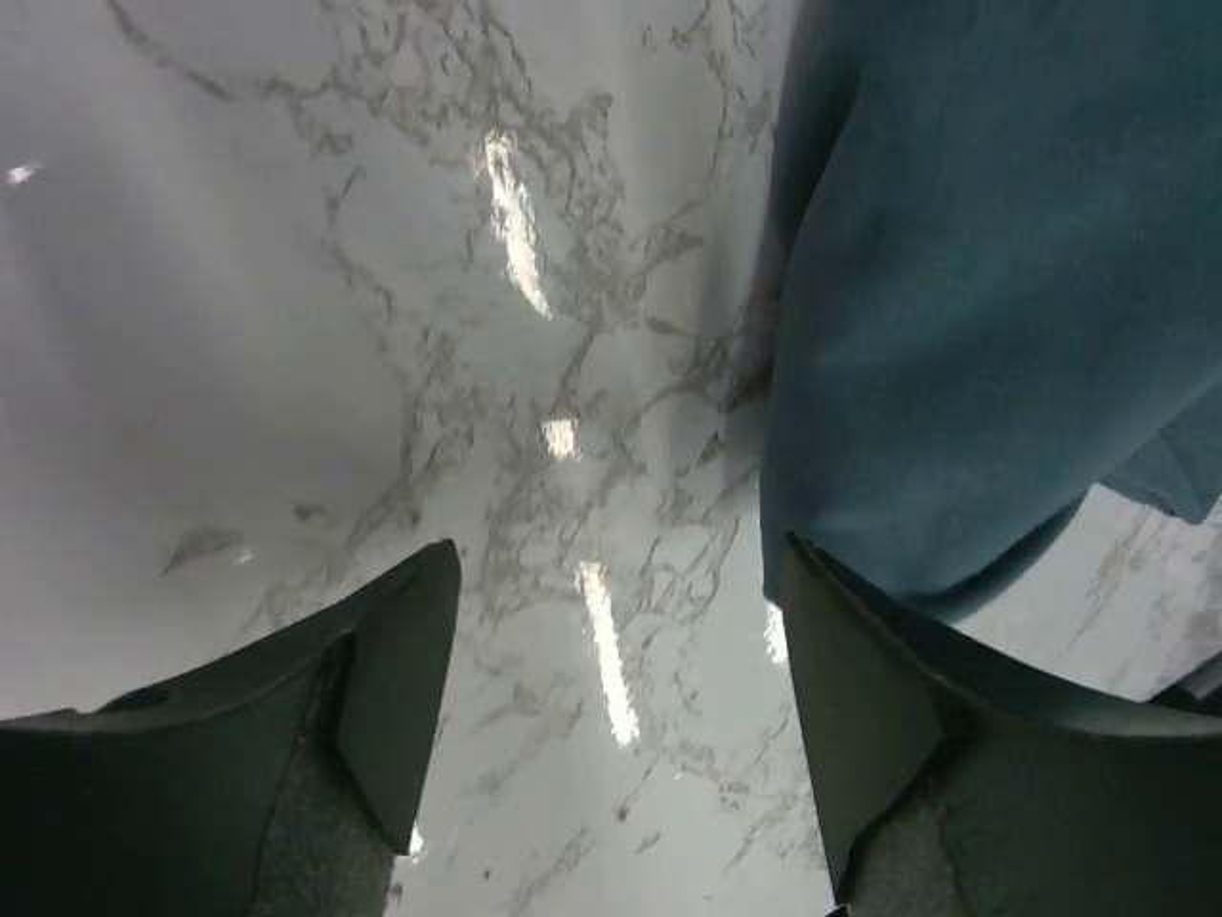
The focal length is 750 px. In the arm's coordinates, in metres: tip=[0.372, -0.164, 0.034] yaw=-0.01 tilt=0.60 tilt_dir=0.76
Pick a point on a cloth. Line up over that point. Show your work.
Cloth: at (999, 209)
Going straight down, the gripper lands at: (563, 495)
Offset right in the image ≈ 0.069 m
Offset up in the image ≈ 0.064 m
Image right, in the arm's axes = (cos(yaw), sin(yaw)) = (cos(-0.01), sin(-0.01)) = (1.000, -0.010)
Image up, in the arm's axes = (-sin(yaw), cos(yaw)) = (0.010, 1.000)
Move = offset right · image right + offset up · image up = 0.069 · (1.000, -0.010) + 0.064 · (0.010, 1.000) = (0.070, 0.063) m
Target = tip + move = (0.372, -0.164) + (0.070, 0.063) = (0.442, -0.101) m
Length of the move = √(0.070² + 0.063²) = 0.094 m
Lined up before moving (within 0.02 m)? 0.094 ≥ 0.02, so no
